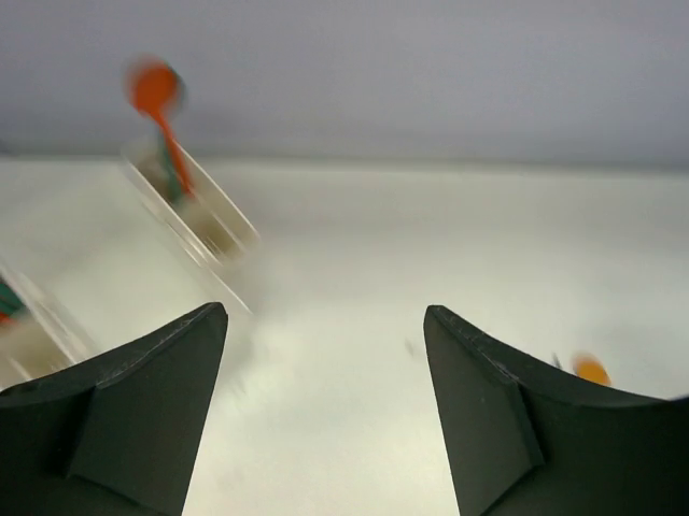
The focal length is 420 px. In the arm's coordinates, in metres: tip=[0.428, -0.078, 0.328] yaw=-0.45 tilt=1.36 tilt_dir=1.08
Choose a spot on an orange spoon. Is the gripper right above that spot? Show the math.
Orange spoon: pixel (154, 81)
Going straight down, the gripper lands at: (272, 419)
Gap right in the picture: about -0.120 m
Gap up in the picture: about 0.218 m
Picture right, in the arm's axes = (cos(yaw), sin(yaw)) = (cos(-0.45), sin(-0.45)) = (0.900, -0.435)
Picture up, in the arm's axes = (-sin(yaw), cos(yaw)) = (0.435, 0.900)
Move = gap right * picture right + gap up * picture up = -0.120 * (0.900, -0.435) + 0.218 * (0.435, 0.900) = (-0.013, 0.248) m
New position = tip + move = (0.428, -0.078) + (-0.013, 0.248) = (0.415, 0.170) m
Length of the move = sqrt((-0.013)^2 + 0.248^2) = 0.248 m
Lined up (within 0.02 m)? 0.248 >= 0.02, so no
